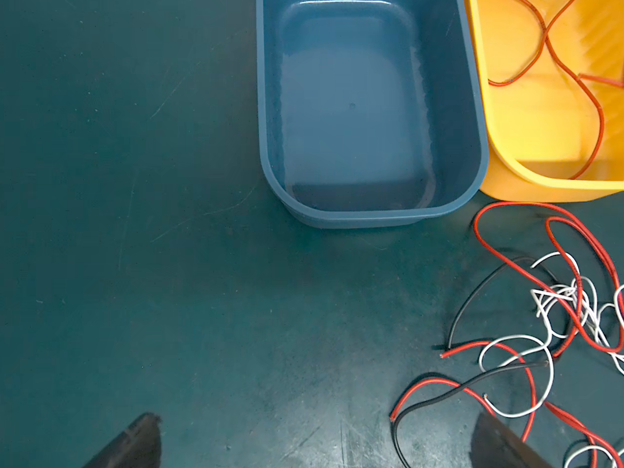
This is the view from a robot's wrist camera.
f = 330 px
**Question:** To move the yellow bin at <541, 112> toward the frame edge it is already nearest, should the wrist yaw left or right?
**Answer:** left

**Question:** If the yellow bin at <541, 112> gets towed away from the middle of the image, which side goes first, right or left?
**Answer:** right

